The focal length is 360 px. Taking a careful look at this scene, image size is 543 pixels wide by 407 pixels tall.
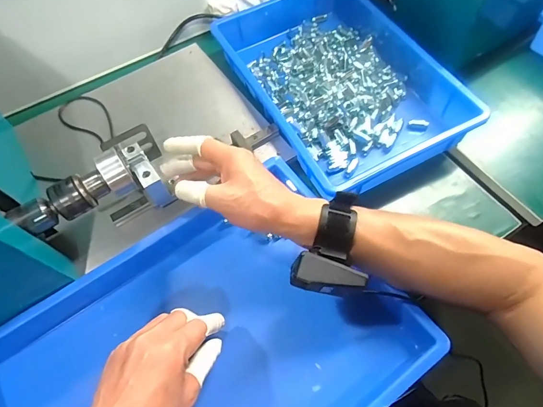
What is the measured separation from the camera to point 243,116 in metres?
0.520

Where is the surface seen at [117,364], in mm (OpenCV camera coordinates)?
(-127, 132, 296)

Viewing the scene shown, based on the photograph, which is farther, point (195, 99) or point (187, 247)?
point (195, 99)

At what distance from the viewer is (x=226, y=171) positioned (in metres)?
0.355

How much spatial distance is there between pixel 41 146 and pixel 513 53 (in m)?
0.740

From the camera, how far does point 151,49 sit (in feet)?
2.016

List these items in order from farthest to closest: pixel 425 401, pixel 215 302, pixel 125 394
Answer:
pixel 425 401
pixel 215 302
pixel 125 394

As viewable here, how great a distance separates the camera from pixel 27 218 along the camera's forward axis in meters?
0.372

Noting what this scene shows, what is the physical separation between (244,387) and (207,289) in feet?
0.376

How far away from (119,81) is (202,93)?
138 mm

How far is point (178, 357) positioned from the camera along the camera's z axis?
11.58 inches

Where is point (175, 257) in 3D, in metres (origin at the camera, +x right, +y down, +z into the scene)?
(-0.120, 0.068, 0.451)

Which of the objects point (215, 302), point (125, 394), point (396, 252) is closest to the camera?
point (125, 394)

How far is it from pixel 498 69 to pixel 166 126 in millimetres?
529

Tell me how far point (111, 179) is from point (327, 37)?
16.64 inches

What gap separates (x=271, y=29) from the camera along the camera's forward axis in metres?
0.620

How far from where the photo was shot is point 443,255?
1.055 feet

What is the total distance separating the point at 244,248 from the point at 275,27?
0.402 m

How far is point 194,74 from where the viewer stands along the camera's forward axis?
0.567m

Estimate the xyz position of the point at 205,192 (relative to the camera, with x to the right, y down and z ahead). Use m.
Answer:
(-0.063, -0.010, 0.346)

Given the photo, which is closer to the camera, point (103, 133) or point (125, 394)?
point (125, 394)

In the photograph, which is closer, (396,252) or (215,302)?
(396,252)

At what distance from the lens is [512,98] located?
0.543 metres
